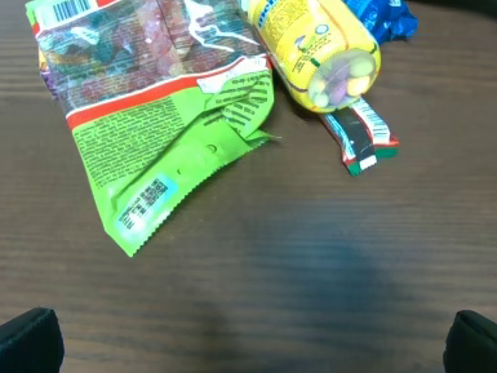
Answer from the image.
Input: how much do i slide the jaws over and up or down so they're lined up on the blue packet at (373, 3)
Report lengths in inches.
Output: right by 3.6 inches, up by 2.2 inches
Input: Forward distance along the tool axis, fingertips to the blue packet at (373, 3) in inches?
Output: ~10.4 inches
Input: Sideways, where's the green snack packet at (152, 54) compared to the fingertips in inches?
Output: left by 2.3 inches
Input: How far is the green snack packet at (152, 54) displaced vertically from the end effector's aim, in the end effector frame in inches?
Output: up by 1.2 inches
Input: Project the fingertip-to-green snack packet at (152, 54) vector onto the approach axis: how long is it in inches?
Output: ~7.7 inches
